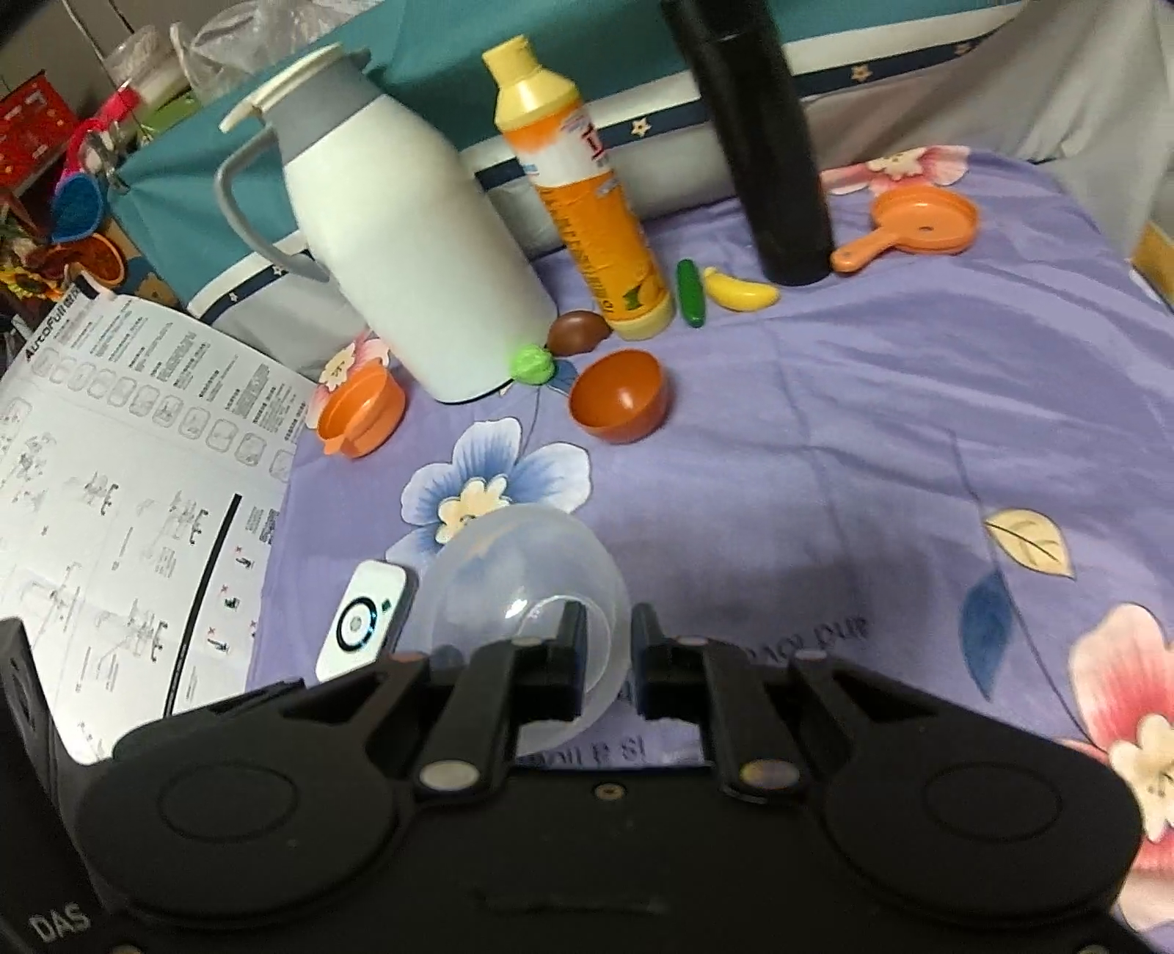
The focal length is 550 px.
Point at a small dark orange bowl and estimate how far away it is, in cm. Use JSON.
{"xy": [621, 397], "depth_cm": 36.4}
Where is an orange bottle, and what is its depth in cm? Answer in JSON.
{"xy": [588, 213], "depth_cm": 32.2}
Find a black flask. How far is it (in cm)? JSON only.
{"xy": [764, 140], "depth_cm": 29.2}
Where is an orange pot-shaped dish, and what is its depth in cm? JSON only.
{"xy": [364, 419], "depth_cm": 45.0}
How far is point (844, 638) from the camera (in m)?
0.236
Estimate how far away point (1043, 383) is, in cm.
25.1
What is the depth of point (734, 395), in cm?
34.4
